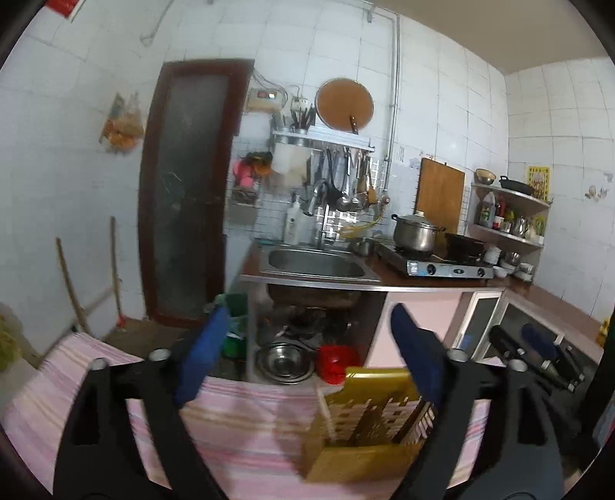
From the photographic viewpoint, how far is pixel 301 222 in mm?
1359

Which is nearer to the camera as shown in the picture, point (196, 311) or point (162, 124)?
point (162, 124)

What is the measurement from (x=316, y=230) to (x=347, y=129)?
65.0 cm

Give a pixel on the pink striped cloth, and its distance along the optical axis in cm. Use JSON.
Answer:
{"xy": [246, 423], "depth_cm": 27.7}

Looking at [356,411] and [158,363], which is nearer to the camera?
[158,363]

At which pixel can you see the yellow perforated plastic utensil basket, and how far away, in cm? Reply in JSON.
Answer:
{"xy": [369, 423], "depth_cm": 22.8}

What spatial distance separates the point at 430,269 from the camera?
1.051 meters

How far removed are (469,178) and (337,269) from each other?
137.6 cm

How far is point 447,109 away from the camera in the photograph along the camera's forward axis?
4.382 ft

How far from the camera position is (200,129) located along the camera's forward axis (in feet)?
3.977

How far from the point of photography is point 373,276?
3.397 ft

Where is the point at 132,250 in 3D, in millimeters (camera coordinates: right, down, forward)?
(-1223, 14, 1335)

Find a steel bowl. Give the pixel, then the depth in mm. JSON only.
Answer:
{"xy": [283, 363], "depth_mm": 1136}

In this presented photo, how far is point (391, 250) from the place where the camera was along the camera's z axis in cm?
122.0

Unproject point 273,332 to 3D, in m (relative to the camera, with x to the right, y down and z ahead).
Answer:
(-0.199, 0.478, 1.319)

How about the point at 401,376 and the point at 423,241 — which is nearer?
the point at 401,376

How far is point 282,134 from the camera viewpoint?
118.7 centimetres

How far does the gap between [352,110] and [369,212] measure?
651mm

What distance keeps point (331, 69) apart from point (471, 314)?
172.1 centimetres

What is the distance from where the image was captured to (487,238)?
1.578 meters
